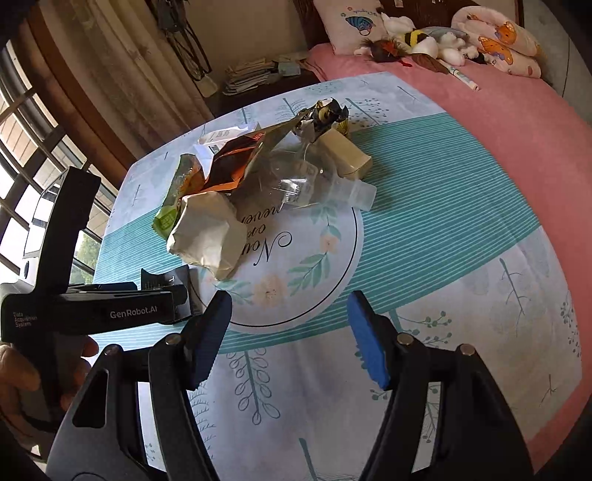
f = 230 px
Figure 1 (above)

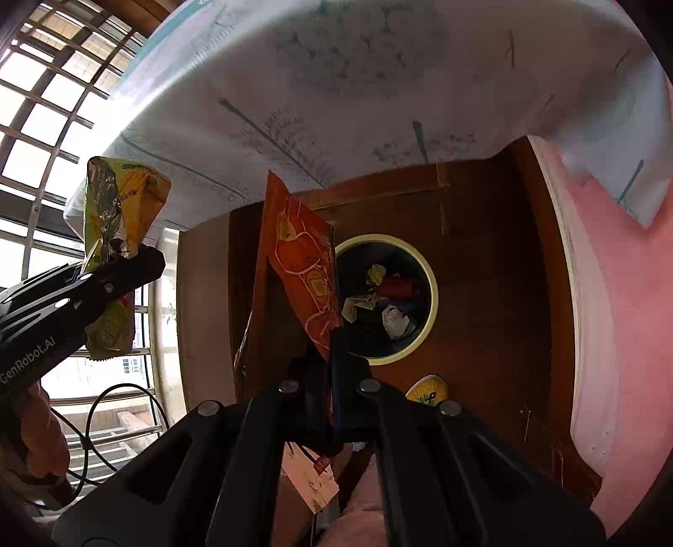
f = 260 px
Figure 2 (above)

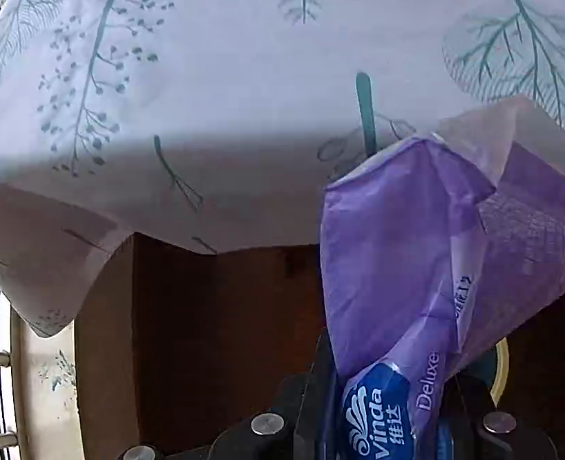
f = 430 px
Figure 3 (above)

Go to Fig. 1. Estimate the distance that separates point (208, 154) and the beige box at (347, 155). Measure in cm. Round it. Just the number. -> 25
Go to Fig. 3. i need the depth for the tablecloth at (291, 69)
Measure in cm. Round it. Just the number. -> 14
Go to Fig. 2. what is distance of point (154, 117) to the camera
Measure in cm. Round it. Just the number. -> 12
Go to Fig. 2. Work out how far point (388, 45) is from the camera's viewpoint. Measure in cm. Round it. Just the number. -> 8
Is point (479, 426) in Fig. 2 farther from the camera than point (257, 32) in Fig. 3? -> no
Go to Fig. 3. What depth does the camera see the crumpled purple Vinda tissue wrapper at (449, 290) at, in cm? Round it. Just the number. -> 8
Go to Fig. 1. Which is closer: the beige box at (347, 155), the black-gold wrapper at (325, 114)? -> beige box
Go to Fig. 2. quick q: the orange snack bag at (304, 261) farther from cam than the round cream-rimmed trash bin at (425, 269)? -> no
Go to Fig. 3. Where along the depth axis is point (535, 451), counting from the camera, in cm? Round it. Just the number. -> 6
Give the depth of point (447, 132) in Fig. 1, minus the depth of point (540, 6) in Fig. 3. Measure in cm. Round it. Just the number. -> 11
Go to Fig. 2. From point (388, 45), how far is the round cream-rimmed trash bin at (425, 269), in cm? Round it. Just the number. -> 40
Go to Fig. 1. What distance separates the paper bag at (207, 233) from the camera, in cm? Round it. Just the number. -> 21
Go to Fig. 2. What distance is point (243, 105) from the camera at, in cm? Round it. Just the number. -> 12
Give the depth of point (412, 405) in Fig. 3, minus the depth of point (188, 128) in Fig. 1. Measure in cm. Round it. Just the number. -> -78
